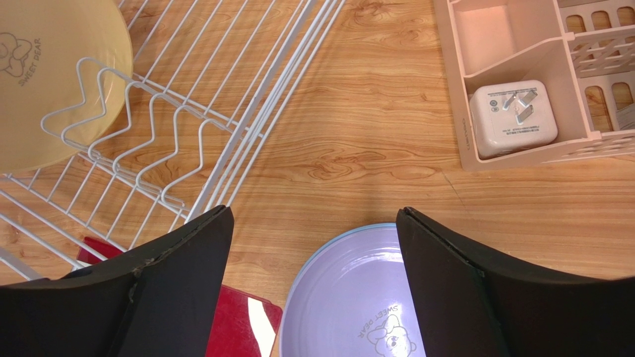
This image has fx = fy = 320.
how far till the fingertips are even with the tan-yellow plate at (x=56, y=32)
approx. 206mm
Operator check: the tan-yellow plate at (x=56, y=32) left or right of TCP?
left
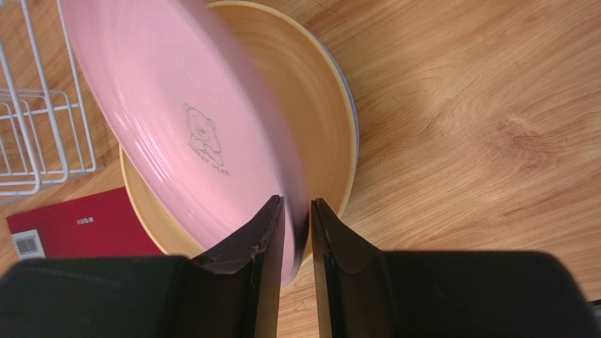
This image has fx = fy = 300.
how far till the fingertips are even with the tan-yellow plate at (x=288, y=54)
approx. 121mm
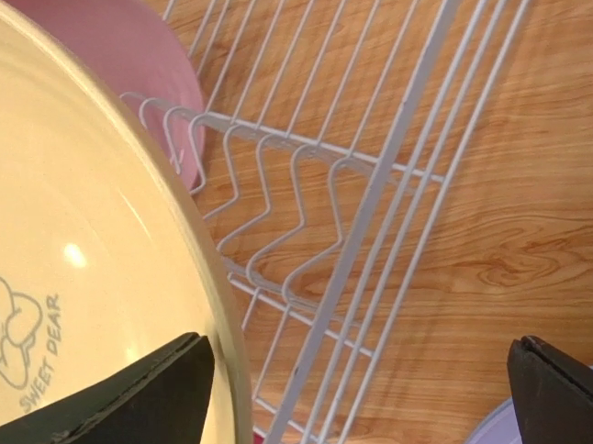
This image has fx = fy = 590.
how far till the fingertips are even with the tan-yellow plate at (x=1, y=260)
approx. 32mm
